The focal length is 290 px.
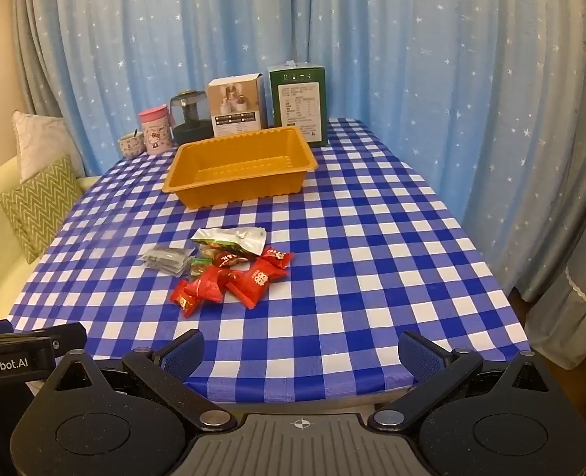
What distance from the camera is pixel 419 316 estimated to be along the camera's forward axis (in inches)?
12.16

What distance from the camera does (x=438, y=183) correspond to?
3.369 feet

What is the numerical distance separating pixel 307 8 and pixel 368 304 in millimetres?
925

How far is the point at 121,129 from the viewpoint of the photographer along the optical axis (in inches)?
45.67

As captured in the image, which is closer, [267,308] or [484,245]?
[267,308]

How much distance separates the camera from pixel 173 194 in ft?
1.939

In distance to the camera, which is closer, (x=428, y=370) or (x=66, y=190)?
(x=428, y=370)

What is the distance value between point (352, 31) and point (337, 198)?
658 mm

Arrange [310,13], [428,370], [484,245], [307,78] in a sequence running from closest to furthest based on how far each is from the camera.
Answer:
[428,370] → [307,78] → [310,13] → [484,245]

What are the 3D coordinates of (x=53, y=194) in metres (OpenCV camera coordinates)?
(-1.106, -0.225, 1.035)

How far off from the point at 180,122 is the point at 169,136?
0.058 metres

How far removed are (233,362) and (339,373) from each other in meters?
0.109

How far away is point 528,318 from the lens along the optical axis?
1003 mm

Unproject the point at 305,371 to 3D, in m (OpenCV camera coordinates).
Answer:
(0.012, 0.128, 0.267)

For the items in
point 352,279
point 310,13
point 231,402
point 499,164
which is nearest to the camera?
point 231,402

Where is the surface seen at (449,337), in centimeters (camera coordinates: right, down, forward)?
(17.2, 10.7, 28.1)

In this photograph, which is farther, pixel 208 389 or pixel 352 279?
pixel 352 279

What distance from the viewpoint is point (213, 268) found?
365 millimetres

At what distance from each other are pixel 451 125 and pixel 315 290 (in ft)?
2.909

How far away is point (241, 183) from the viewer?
504mm

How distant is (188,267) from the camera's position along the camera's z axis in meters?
0.403

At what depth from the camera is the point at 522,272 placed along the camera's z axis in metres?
1.020

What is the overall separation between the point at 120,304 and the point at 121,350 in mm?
81
